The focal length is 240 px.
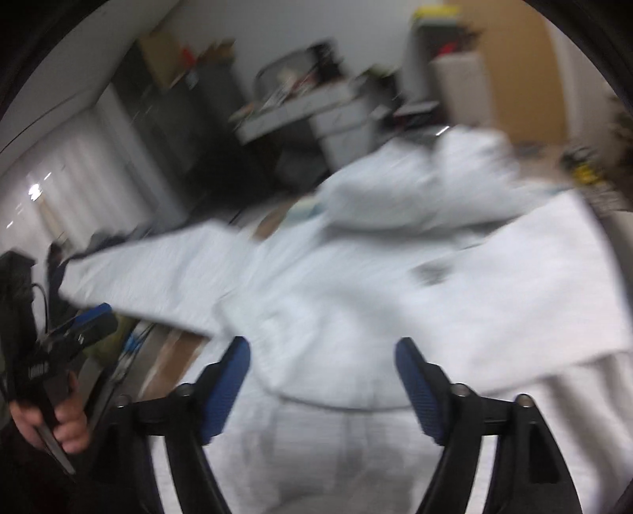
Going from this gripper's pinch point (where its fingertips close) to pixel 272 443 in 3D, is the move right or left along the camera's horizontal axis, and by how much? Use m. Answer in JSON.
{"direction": "left", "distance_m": 0.045}

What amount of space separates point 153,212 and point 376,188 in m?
3.255

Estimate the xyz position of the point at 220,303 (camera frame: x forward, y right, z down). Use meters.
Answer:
(0.320, -0.145, 0.041)

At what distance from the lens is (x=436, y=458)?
12.1 cm

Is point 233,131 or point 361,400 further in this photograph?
point 233,131

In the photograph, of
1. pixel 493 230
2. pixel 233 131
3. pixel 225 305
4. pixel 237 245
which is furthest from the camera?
pixel 233 131

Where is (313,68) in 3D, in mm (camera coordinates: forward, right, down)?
(1173, -67, -1336)

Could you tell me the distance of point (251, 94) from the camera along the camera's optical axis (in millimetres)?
1659

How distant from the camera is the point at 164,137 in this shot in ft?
5.604

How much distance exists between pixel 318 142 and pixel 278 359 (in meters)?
1.755

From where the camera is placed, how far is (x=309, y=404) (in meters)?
0.195

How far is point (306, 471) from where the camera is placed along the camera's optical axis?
0.476 ft

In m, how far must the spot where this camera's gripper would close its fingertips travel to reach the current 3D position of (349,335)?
0.117

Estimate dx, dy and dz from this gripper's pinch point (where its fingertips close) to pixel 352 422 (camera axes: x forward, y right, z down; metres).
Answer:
(0.042, 0.022, 0.083)

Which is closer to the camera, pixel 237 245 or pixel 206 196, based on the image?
pixel 237 245

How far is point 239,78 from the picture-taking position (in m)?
1.559

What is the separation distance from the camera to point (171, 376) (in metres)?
0.277

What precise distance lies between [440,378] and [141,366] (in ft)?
1.396

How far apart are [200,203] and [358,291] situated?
2.497m

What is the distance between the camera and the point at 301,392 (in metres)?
0.206

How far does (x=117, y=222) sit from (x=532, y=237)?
331.0 cm

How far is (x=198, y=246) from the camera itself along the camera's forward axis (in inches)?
14.71

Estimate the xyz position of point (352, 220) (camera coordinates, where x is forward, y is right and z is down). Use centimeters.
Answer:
(32.4, 3.9, -7.3)

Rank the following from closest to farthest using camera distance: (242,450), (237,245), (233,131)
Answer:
(242,450) < (237,245) < (233,131)

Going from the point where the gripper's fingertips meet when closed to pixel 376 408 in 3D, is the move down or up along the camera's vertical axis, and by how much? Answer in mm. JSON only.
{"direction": "down", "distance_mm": 72}

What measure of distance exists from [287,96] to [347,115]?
0.484m
